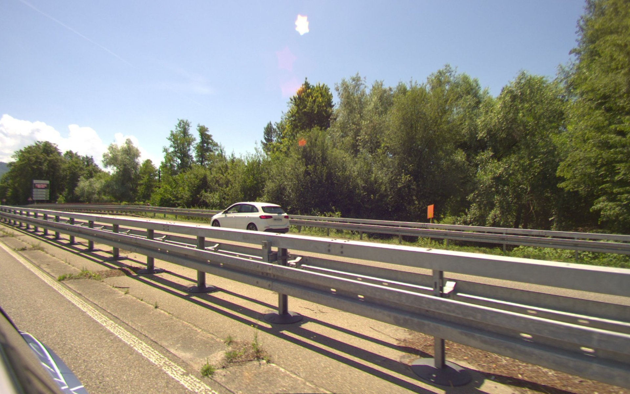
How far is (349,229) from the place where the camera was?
1555 centimetres

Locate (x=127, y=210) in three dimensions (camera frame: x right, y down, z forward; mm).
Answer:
(-18461, 1487, 33062)

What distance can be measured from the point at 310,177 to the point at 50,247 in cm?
1618

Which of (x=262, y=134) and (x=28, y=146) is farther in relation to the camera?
(x=28, y=146)

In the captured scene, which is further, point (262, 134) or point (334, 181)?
point (262, 134)

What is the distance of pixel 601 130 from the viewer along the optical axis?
13.8 m

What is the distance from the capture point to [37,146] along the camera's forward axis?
261 feet

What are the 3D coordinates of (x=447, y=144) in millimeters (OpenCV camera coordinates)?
(9933, -3595, 23635)

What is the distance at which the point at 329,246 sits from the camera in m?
13.0

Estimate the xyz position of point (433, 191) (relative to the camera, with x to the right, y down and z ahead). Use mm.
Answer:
(8645, -308, 22896)

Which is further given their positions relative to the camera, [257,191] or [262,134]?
[262,134]

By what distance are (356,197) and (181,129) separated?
5130 centimetres

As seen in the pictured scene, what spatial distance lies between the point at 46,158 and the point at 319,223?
8960 centimetres

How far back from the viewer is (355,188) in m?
21.9

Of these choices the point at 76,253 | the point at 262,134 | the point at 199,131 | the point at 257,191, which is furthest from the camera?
the point at 199,131

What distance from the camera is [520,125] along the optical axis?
21306 mm

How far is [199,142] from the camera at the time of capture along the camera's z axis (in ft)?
224

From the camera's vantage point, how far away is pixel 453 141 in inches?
902

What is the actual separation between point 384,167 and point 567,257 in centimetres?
1465

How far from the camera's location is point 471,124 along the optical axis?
2875 centimetres

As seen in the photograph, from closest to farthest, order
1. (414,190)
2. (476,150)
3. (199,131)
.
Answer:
(414,190) < (476,150) < (199,131)

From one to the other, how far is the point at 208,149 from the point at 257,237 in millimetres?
58648

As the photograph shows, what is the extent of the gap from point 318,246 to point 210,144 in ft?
194
